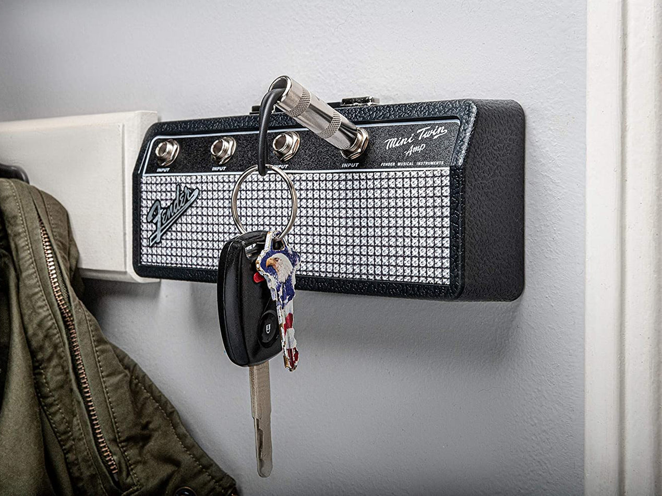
**How far into the scene is the black car key fob @ (x=246, y=304), counting from the camera? Use centimetres. A rough figure will do. Number only.**
42

**How long do you think the metal key @ (x=280, y=289) is? Use centimetres. A rough figure will do. Number only.**
6

**How big is the fender mini amp key holder @ (x=347, y=198) along its longest side? Use centimetres. A rough figure will do. Number only.**
16

